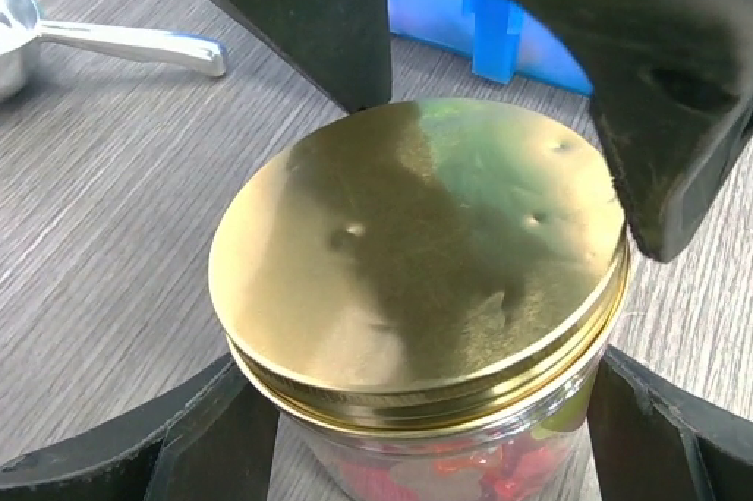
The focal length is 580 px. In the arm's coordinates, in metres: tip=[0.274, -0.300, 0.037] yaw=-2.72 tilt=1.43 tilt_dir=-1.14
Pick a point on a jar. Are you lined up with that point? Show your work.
Jar: pixel (421, 268)
Going straight down, the gripper lands at: (436, 353)
Gap right in the picture ~ 0.000 m
Gap up in the picture ~ -0.007 m, after correcting for the viewing angle (in raw pixels, the point is above the landing spot)
Picture right, in the arm's axes = (cos(yaw), sin(yaw)) = (cos(-2.72), sin(-2.72)) = (-0.912, -0.409)
Picture up, in the arm's axes = (-sin(yaw), cos(yaw)) = (0.409, -0.912)
Move = gap right * picture right + gap up * picture up = 0.000 * (-0.912, -0.409) + (-0.007) * (0.409, -0.912) = (-0.003, 0.006) m
New position = tip + move = (0.274, -0.300) + (-0.003, 0.006) = (0.271, -0.294) m
Length of the move = sqrt((-0.003)**2 + 0.006**2) = 0.007 m
Lined up (within 0.02 m)? 0.007 < 0.02, so yes
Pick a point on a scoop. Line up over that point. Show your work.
Scoop: pixel (13, 30)
Going straight down, the gripper lands at: (436, 353)
Gap right in the picture ~ -0.161 m
Gap up in the picture ~ 0.134 m
Picture right, in the arm's axes = (cos(yaw), sin(yaw)) = (cos(-2.72), sin(-2.72)) = (-0.912, -0.409)
Picture up, in the arm's axes = (-sin(yaw), cos(yaw)) = (0.409, -0.912)
Move = gap right * picture right + gap up * picture up = -0.161 * (-0.912, -0.409) + 0.134 * (0.409, -0.912) = (0.202, -0.056) m
New position = tip + move = (0.274, -0.300) + (0.202, -0.056) = (0.476, -0.356) m
Length of the move = sqrt(0.202**2 + (-0.056)**2) = 0.210 m
Lined up already (within 0.02 m)? 0.210 >= 0.02, so no
